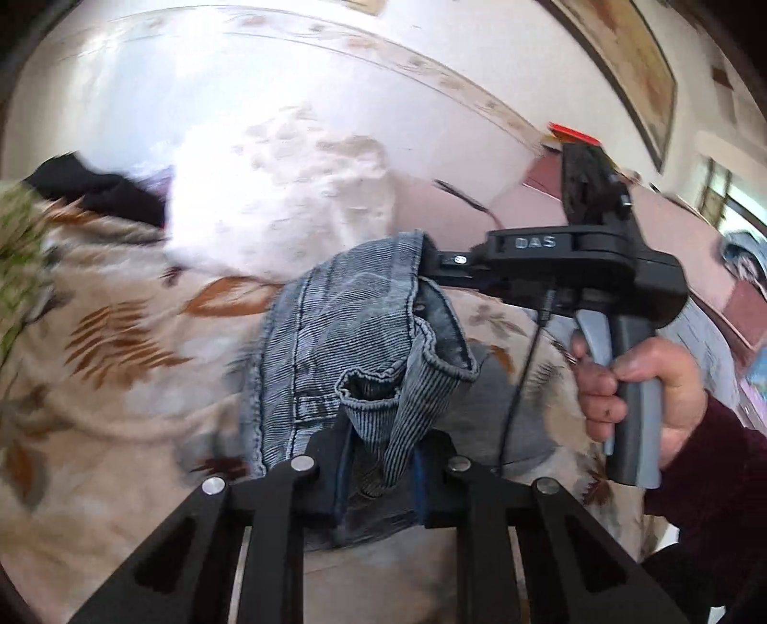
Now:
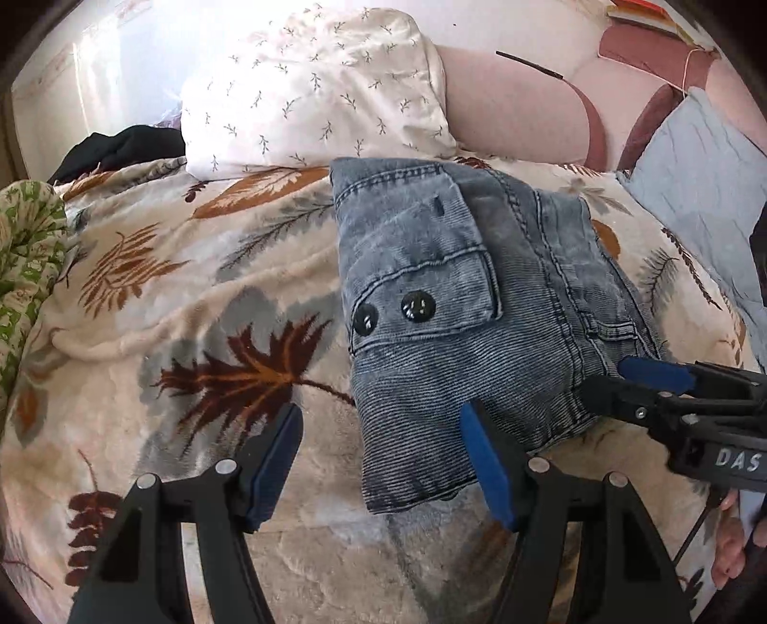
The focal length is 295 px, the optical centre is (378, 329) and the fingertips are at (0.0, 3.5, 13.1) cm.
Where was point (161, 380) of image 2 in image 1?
[202, 467]
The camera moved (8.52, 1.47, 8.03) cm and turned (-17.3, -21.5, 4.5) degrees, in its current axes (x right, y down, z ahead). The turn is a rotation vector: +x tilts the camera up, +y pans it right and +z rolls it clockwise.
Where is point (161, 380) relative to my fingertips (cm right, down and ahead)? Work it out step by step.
Same point in image 1: (202, 467)
Lens distortion: too large to triangulate
Estimated depth ~ 14.2 cm
Right of the camera ~ -13.3 cm
Down from the camera ~ 3.1 cm
Offset = (right, down, depth) - fingertips = (-13.3, 3.1, 14.2) - (0.0, 3.5, 13.1) = (-13.3, -0.4, 1.1) cm
If I closed now, would that point be between the fingertips? no
